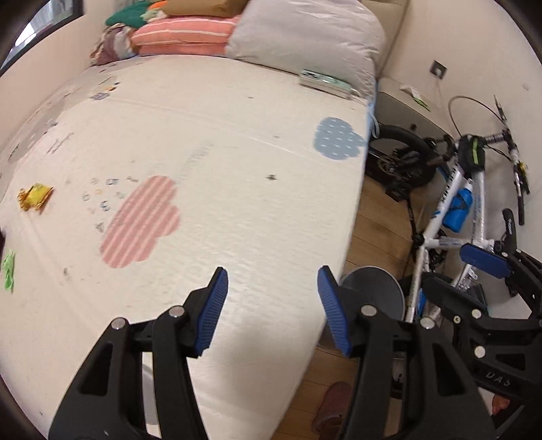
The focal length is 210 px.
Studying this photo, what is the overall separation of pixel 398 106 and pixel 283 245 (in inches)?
33.12

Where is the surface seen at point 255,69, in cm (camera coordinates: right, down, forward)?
(-5.1, -47.1, 52.7)

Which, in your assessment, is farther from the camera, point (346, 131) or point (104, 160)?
point (346, 131)

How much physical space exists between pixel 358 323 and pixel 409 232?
105.9 cm

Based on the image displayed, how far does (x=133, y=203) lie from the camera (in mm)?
261

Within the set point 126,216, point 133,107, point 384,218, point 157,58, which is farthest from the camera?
point 384,218

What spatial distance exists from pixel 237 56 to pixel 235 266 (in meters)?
0.698

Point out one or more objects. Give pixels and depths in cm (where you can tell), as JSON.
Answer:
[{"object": "yellow-orange wrapper", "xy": [34, 196]}, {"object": "small box", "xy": [325, 81], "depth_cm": 47.6}, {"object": "bed", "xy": [210, 162], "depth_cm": 31.1}, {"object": "green scrap", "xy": [8, 267]}, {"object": "white bicycle", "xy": [467, 210]}, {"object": "nightstand", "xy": [402, 112], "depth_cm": 67.6}]

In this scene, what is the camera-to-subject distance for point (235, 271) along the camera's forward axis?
23.6cm

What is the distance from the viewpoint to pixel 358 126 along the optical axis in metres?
0.423

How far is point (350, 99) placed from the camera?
0.504 metres

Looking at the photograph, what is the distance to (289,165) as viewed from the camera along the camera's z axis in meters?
0.325

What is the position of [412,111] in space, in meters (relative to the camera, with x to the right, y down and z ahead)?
(0.599, -0.461, 0.648)

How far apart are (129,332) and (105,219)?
27.0cm

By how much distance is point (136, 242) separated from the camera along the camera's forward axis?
0.770 ft

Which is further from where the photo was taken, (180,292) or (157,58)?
(157,58)

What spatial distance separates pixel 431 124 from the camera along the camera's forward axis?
634 mm

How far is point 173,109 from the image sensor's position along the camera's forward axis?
380mm
